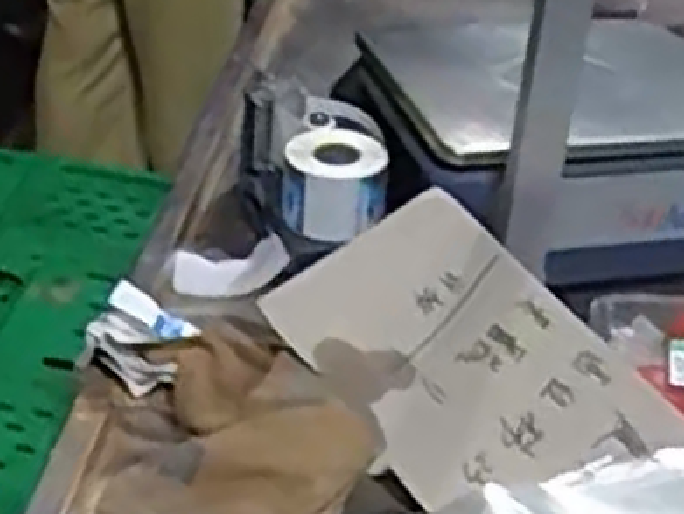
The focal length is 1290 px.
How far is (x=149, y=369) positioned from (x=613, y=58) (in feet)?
1.748

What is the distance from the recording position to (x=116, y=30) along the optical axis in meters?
2.072

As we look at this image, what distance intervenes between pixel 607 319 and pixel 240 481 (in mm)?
330

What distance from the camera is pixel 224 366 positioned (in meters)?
0.908

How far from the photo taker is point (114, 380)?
91.6 cm

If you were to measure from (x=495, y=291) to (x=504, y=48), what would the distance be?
0.906 feet

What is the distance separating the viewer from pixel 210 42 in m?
1.991

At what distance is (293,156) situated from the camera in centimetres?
107.2

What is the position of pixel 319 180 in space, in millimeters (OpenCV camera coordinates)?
(-18, -62, 1041)

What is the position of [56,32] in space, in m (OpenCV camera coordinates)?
(-0.468, -0.369, 2.092)

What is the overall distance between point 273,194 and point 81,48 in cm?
108.5

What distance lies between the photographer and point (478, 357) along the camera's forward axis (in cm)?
93.5

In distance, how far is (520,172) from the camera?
1.015 metres

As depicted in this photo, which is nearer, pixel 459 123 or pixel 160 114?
pixel 459 123

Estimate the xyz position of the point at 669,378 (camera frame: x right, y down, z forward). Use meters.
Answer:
(0.238, 0.088, 0.946)

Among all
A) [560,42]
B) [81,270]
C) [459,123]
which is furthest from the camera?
[81,270]

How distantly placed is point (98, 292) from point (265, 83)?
25.1 centimetres

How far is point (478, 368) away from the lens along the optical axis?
0.930 meters

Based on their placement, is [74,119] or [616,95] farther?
[74,119]

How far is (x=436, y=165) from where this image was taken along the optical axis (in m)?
1.048

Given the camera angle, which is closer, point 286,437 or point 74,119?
point 286,437

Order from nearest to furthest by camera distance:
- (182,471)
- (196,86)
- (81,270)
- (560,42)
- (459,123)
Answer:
(182,471)
(560,42)
(459,123)
(81,270)
(196,86)

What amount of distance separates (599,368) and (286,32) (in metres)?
0.780
